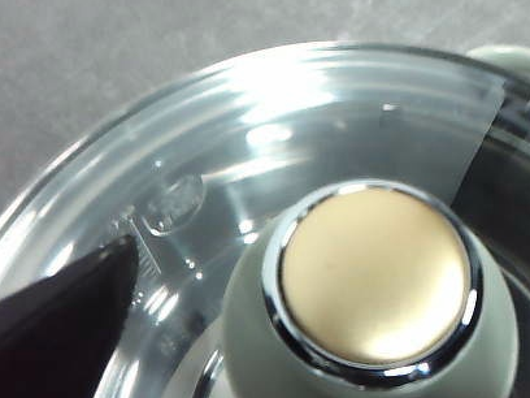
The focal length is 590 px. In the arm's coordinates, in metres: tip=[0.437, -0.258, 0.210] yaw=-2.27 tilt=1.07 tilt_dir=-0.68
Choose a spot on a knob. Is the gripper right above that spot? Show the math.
Knob: pixel (376, 305)
Where the gripper would land: (336, 251)
Offset right in the image ≈ 0.008 m
Offset up in the image ≈ -0.014 m
Image right, in the arm's axes = (cos(yaw), sin(yaw)) = (cos(-2.27), sin(-2.27)) = (-0.644, -0.765)
Image up, in the arm's axes = (-sin(yaw), cos(yaw)) = (0.765, -0.644)
Move = offset right · image right + offset up · image up = 0.008 · (-0.644, -0.765) + (-0.014) · (0.765, -0.644) = (-0.016, 0.003) m
Target = tip + move = (0.437, -0.258) + (-0.016, 0.003) = (0.421, -0.255) m
Distance to move = √((-0.016)² + 0.003²) = 0.016 m
Lined up (within 0.02 m)? 0.016 < 0.02, so yes
